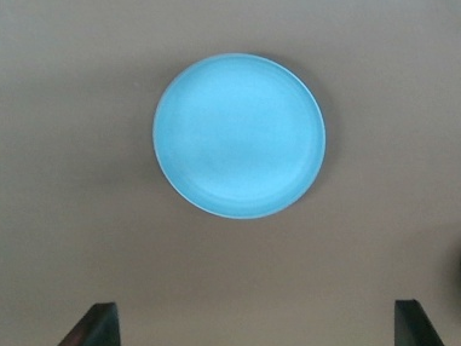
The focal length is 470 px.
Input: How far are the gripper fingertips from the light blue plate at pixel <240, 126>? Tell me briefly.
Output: The light blue plate at pixel <240, 126> lies roughly 413 mm from the fingertips.
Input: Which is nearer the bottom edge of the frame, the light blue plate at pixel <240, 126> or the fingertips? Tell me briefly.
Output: The fingertips are nearer the bottom of the frame than the light blue plate at pixel <240, 126>.
